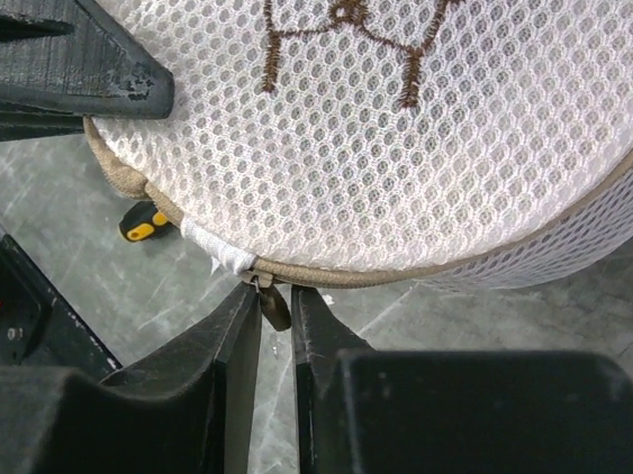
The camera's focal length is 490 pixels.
<question>Give me the depth of the point at (264, 76).</question>
<answer>approx. 131 mm</answer>
<question>Can you tell if the point at (340, 47) is closer to the camera than the point at (262, 358)? Return a boolean.</question>
<answer>true</answer>
<question>Depth reading at the point at (389, 32)?</question>
<answer>approx. 127 mm</answer>
